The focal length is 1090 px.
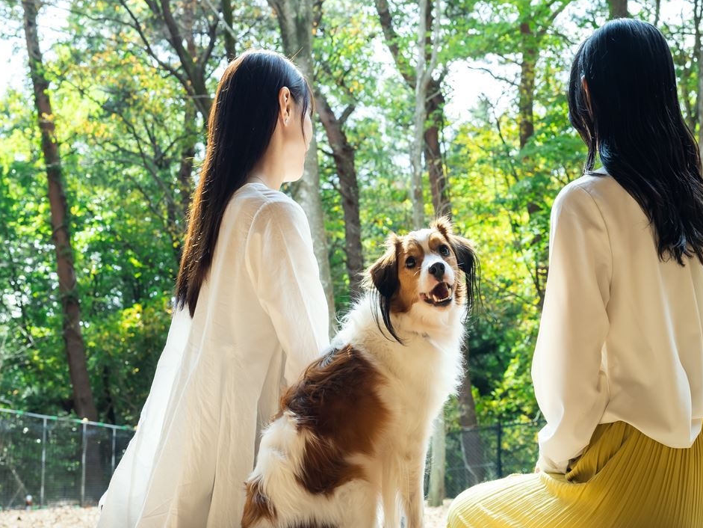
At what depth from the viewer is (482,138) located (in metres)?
23.3

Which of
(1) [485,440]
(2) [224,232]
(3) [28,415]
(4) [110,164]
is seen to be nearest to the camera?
(2) [224,232]

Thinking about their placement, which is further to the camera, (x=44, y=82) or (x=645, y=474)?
(x=44, y=82)

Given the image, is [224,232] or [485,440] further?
[485,440]

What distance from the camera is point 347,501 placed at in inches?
136

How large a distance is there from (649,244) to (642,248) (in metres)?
0.02

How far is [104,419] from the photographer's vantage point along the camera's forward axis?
2936 cm

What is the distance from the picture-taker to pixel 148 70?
74.8 feet

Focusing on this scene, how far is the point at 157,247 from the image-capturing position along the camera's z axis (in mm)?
26960

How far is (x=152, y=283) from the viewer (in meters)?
30.2

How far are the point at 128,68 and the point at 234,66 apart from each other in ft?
64.5

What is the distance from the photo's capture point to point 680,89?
16.7 m

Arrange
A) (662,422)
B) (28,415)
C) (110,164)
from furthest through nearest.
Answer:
(110,164)
(28,415)
(662,422)

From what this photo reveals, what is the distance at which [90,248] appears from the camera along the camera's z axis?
1200 inches

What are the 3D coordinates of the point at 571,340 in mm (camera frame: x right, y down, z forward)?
(689, 240, 3396)

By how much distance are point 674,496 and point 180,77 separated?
1974 centimetres

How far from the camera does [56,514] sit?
16419 millimetres

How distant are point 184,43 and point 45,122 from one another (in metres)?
4.28

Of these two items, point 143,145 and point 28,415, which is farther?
point 143,145

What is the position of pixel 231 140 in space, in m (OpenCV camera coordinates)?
(-0.45, -0.47, 4.14)

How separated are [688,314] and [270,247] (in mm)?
1449

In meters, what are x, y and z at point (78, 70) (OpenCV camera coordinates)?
(-5.63, -3.99, 22.78)

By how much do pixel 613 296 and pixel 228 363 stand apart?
1.41 m
